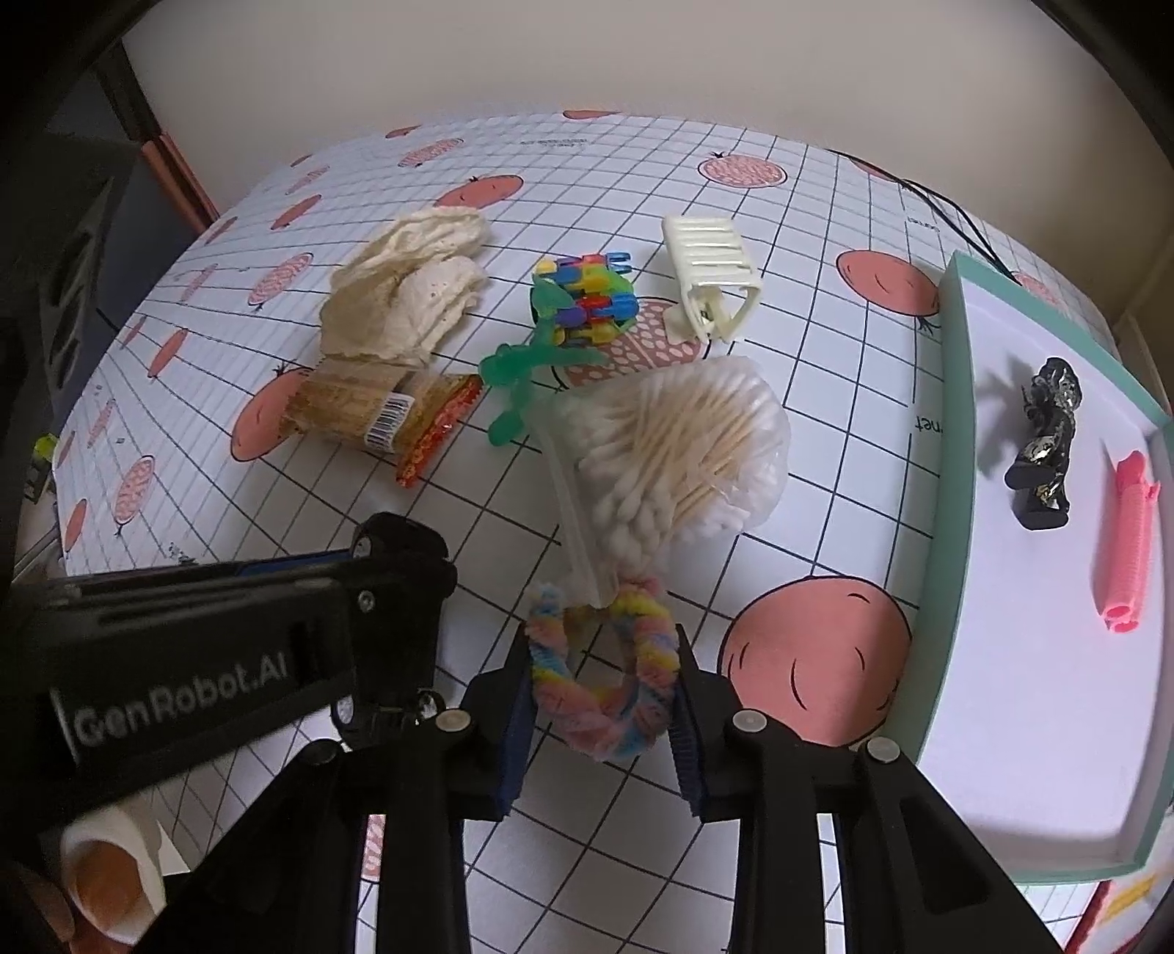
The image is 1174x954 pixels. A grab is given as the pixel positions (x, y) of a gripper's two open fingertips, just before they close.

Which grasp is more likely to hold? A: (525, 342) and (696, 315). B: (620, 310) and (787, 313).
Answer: B

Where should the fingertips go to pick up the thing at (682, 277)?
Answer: [[620, 305], [784, 307]]

